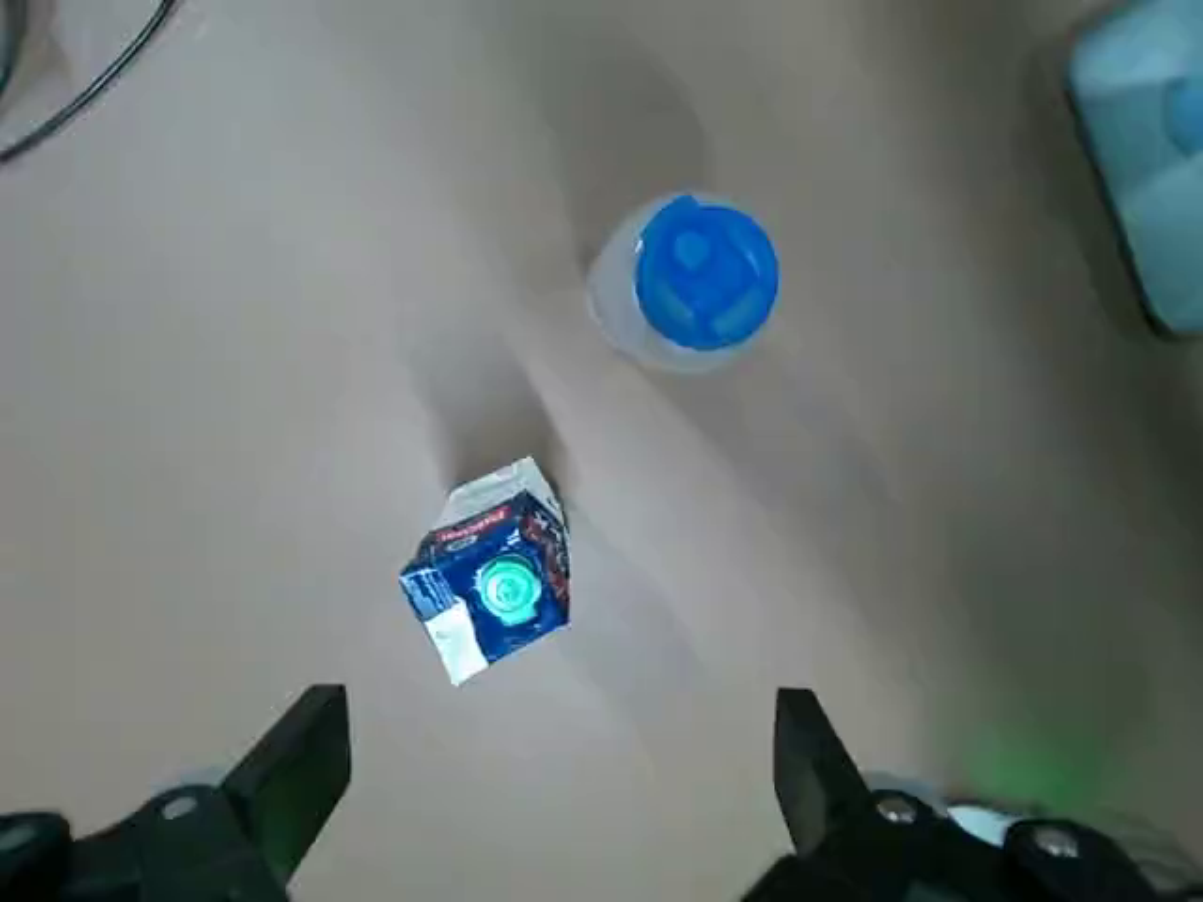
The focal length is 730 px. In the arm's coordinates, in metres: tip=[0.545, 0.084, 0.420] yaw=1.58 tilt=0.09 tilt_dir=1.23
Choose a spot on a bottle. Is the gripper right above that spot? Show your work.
Bottle: pixel (683, 280)
Where the gripper would land: (559, 442)
Offset right in the image ≈ 0.054 m
Offset up in the image ≈ 0.102 m
Image right, in the arm's axes = (cos(yaw), sin(yaw)) = (cos(1.58), sin(1.58)) = (-0.009, 1.000)
Image up, in the arm's axes = (-sin(yaw), cos(yaw)) = (-1.000, -0.009)
Move = offset right × image right + offset up × image up = 0.054 × (-0.009, 1.000) + 0.102 × (-1.000, -0.009) = (-0.102, 0.053) m
Target = tip + move = (0.545, 0.084) + (-0.102, 0.053) = (0.443, 0.137) m
Length of the move = √((-0.102)² + 0.053²) = 0.115 m
Lined up (within 0.02 m)? 0.115 ≥ 0.02, so no
